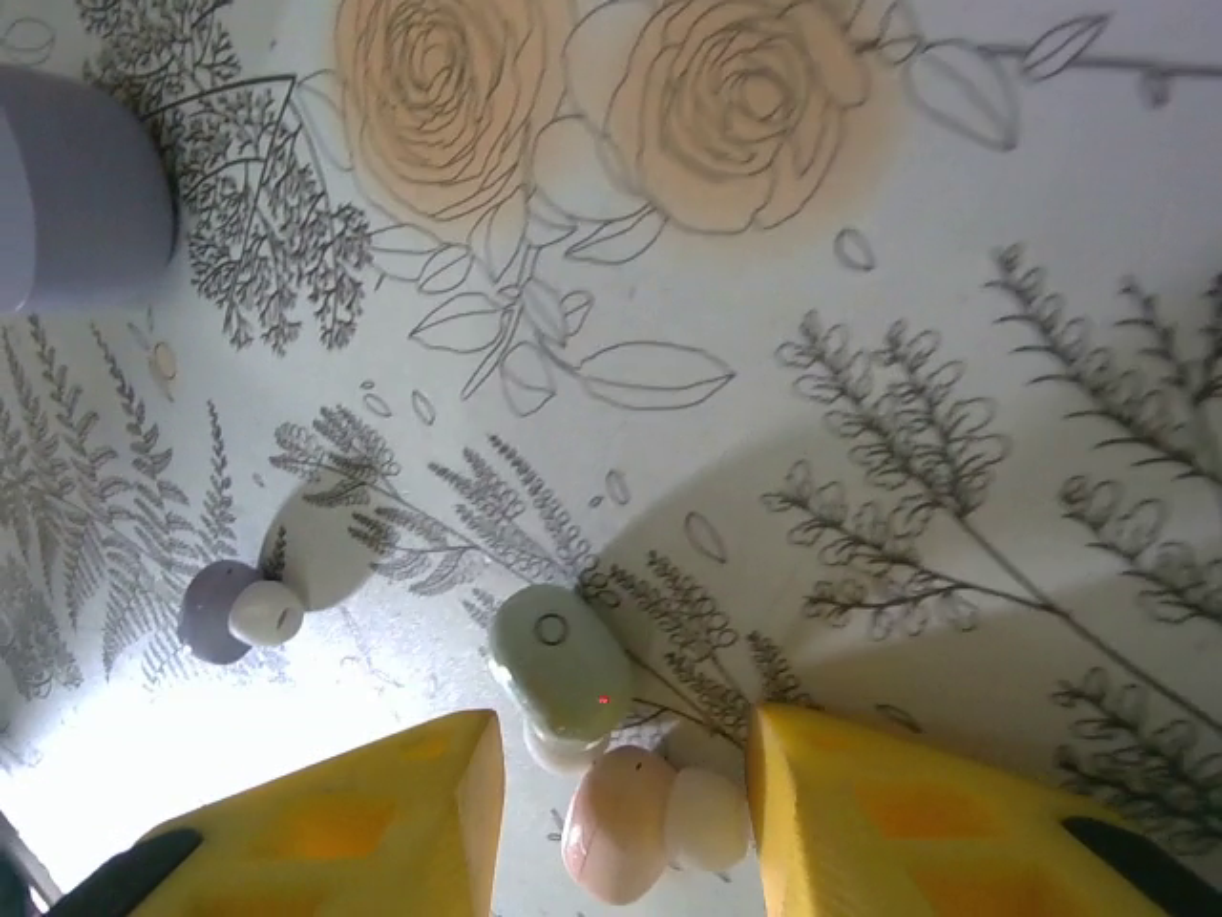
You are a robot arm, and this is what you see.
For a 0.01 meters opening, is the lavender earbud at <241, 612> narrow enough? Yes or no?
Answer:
no
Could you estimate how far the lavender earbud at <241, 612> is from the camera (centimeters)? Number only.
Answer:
13
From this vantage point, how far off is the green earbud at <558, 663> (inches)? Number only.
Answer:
4
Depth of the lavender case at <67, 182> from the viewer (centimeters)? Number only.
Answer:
11
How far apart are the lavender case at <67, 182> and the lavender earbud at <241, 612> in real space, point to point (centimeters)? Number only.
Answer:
8
